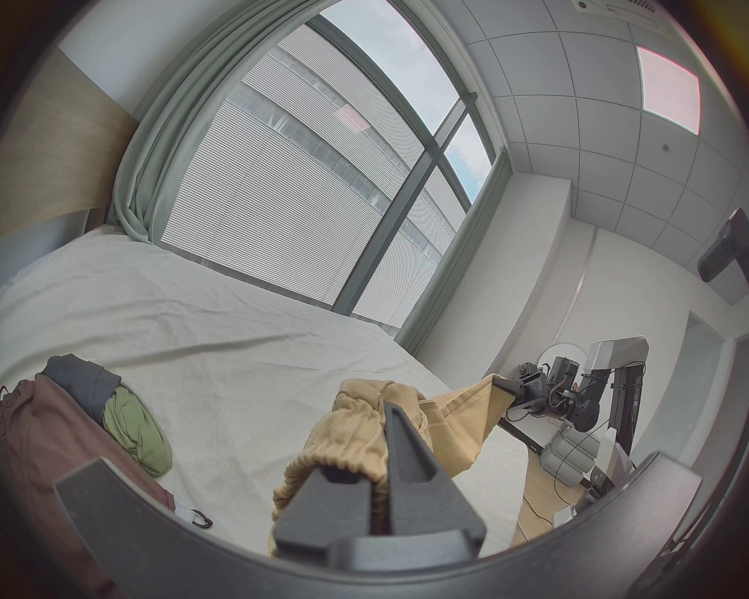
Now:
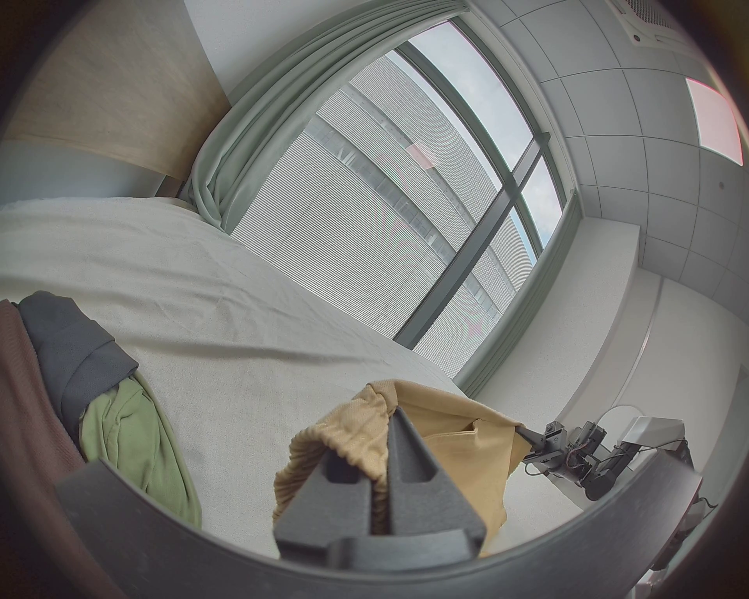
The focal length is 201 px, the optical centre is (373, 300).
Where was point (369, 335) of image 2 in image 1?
[300, 310]
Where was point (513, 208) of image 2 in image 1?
[436, 168]
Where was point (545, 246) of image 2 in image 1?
[474, 200]
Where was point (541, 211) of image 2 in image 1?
[469, 167]
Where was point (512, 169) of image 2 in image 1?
[434, 131]
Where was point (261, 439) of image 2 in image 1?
[202, 405]
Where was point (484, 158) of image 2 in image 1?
[404, 123]
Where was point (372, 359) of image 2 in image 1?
[299, 333]
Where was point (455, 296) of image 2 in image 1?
[383, 260]
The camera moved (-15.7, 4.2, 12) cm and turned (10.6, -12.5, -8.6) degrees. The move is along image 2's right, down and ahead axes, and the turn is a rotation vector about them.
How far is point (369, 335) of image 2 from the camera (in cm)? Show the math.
In image 1: (300, 310)
Lens distortion: small
Without the rotation = (300, 310) rotated by (-10.6, 12.5, 8.6) degrees = (342, 339)
Shift in x = 342 - 369 = -27 px
Pixels from centre = 342 - 373 = -31 px
Depth = (focal length · move right - pixels from centre · move ahead) / shift = (201 · (-15.7) - (-31) · 12) / (-27) = (-3155.7 - (-372)) / (-27) = -2783.7 / (-27) = 103.1 cm
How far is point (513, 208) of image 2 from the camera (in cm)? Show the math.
In image 1: (436, 168)
Lens distortion: too large to triangulate
Depth by eye ≈ 140.2 cm
